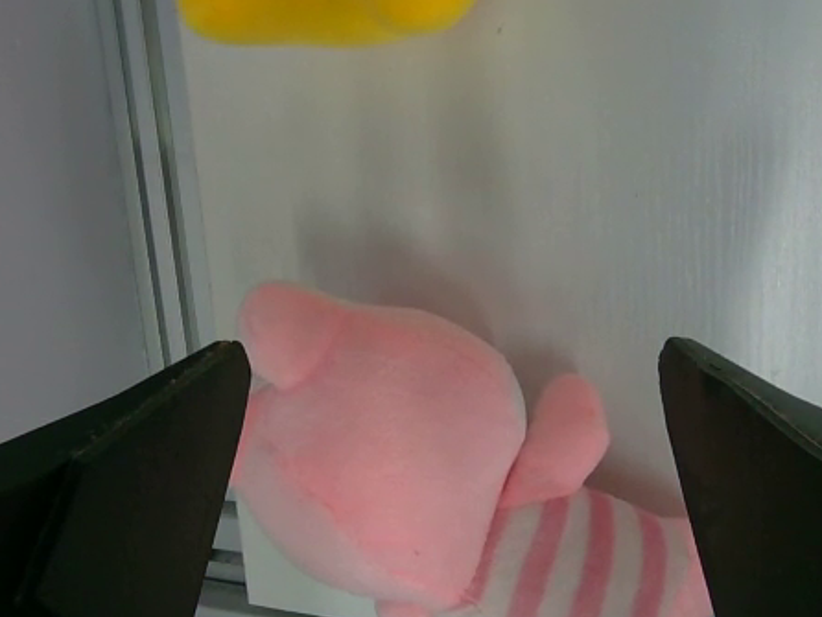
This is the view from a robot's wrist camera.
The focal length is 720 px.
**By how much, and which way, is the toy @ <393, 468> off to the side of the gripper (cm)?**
1.7 cm to the left.

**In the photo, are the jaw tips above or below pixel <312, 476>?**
Above.

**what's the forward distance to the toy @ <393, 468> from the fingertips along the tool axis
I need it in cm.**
1.3 cm.

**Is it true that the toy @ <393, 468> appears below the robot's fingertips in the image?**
Yes.

